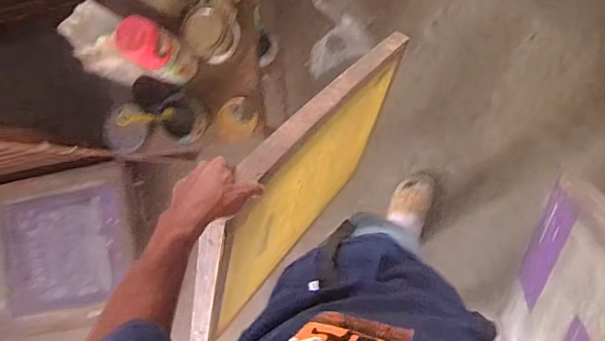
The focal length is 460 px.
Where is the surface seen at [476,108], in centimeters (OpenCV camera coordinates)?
(53.2, -19.0, 138.0)

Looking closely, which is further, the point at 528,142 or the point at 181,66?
the point at 528,142

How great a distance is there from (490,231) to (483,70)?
1.598ft

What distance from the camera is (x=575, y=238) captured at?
87.3 centimetres

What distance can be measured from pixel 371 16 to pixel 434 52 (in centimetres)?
23.1

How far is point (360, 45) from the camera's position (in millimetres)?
1400

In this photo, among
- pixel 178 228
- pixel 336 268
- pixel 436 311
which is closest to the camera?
pixel 436 311

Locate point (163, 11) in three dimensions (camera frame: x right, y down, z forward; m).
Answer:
(-0.342, -0.392, 1.129)

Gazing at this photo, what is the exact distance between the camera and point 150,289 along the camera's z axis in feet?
1.63

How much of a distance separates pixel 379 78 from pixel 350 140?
0.501 feet

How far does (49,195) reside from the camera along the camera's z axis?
4.845 feet

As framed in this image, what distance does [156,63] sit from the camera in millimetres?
1006

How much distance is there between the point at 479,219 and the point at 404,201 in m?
0.23

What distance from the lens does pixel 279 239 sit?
901mm

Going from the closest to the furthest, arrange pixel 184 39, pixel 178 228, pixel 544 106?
pixel 178 228 < pixel 184 39 < pixel 544 106

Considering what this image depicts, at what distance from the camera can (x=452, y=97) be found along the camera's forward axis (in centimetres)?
139.6

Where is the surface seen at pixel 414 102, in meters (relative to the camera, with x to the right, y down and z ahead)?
(0.350, -0.214, 1.414)

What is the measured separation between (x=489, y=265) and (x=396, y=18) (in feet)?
2.64

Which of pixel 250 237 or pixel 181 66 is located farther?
pixel 181 66

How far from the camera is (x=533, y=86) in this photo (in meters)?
1.32

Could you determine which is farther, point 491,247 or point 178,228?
point 491,247

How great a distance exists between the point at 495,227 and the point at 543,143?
0.914ft

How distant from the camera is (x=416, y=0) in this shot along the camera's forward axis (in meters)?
1.42
